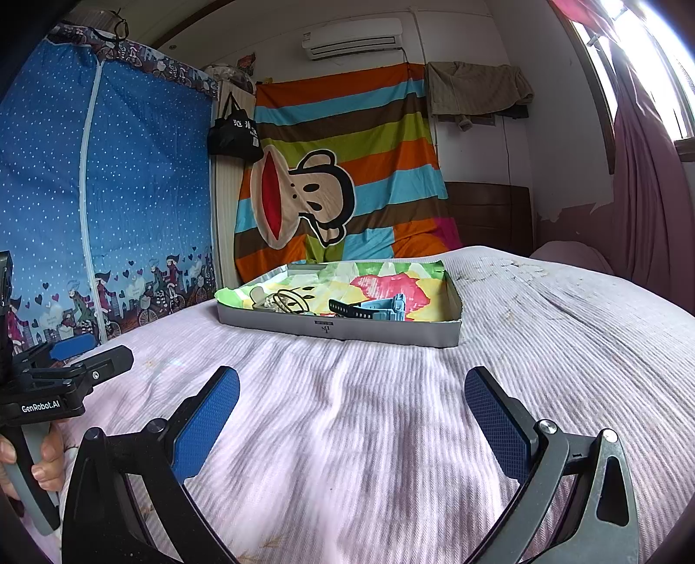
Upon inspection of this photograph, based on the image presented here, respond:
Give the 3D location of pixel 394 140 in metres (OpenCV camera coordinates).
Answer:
(0.297, -0.993, 1.525)

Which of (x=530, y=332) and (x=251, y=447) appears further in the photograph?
(x=530, y=332)

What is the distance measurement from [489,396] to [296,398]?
0.186m

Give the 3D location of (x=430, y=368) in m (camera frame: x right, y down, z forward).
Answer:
(0.079, 0.074, 0.244)

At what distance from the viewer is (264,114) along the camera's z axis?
4.918ft

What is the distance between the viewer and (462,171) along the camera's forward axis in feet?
5.101

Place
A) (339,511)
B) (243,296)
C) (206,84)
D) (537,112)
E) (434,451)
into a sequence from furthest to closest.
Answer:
(537,112) → (206,84) → (243,296) → (434,451) → (339,511)

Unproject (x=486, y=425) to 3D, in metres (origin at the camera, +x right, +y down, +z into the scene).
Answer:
(0.053, 0.051, 0.083)

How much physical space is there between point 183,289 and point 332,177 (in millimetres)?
1127

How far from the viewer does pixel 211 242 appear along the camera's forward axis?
4.117 ft

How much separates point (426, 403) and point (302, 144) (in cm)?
181.4

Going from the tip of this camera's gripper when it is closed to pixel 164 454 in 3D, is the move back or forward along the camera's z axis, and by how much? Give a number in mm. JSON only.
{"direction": "back", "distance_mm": 78}

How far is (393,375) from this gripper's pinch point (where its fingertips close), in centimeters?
13.1

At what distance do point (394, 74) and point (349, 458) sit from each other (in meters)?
2.174

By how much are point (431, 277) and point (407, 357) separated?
0.258m

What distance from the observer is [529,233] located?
1481 millimetres

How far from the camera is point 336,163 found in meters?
1.612

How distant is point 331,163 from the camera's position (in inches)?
63.37

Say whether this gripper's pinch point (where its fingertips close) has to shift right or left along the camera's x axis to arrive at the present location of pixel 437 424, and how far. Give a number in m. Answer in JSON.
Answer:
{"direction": "right", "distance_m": 0.065}

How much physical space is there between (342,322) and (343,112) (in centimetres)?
178.1

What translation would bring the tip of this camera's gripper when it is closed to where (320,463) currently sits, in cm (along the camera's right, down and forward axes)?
(-2.1, 8.2, 2.7)

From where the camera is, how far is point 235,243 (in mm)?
1494

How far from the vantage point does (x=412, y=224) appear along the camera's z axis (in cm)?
146.6

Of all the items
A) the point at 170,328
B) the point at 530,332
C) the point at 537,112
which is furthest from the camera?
the point at 537,112

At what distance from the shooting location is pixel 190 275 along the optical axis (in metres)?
1.058

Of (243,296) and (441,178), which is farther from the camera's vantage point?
(441,178)

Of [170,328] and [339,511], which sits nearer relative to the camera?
[339,511]
